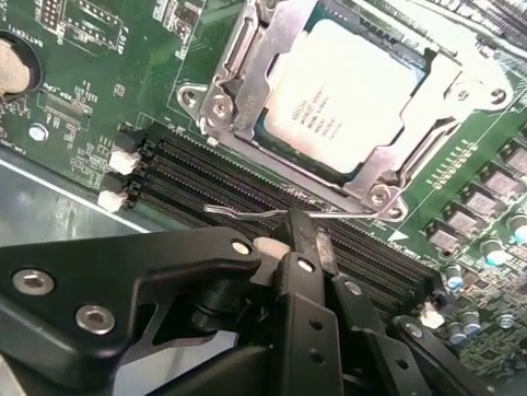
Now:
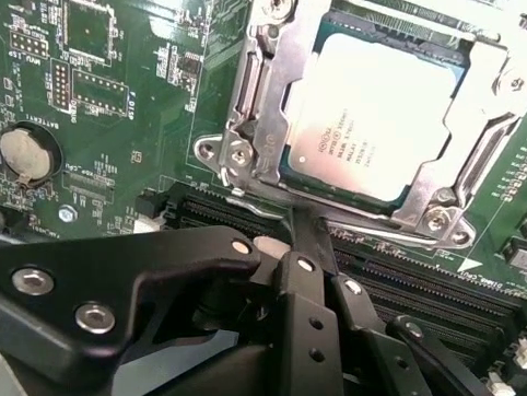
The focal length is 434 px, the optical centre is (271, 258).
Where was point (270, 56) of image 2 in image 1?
[265, 25]
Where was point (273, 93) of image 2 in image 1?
[262, 59]
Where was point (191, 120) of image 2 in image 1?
[179, 67]
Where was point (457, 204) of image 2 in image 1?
[398, 184]
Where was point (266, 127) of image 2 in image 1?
[249, 88]
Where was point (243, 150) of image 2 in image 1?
[224, 104]
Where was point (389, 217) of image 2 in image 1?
[341, 187]
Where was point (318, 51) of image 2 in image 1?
[308, 31]
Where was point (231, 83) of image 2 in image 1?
[224, 41]
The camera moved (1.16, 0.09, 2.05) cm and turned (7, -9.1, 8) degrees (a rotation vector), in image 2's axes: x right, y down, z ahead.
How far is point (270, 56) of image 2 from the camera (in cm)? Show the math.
Match in image 1: (265, 25)
Lens distortion: small
Without the rotation = (265, 25) rotated by (-7, 9.1, -8) degrees = (305, 87)
Parallax in x = 305 - 270 = 35 px
Pixels from centre = 305 - 271 = 34 px
Depth = (focal length · move right - pixels from centre · move ahead) / parallax = (434 · 1.16 - 34 · 2.05) / 35 = (503.44 - 69.7) / 35 = 433.74 / 35 = 12.4 cm
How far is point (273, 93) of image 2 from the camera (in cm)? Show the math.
Match in image 1: (262, 59)
Lens distortion: small
Without the rotation = (262, 59) rotated by (-7, 9.1, -8) degrees = (307, 118)
Parallax in x = 307 - 273 = 34 px
Pixels from centre = 307 - 271 = 36 px
Depth = (focal length · move right - pixels from centre · move ahead) / parallax = (434 · 1.16 - 36 · 2.05) / 34 = (503.44 - 73.8) / 34 = 429.64 / 34 = 12.6 cm
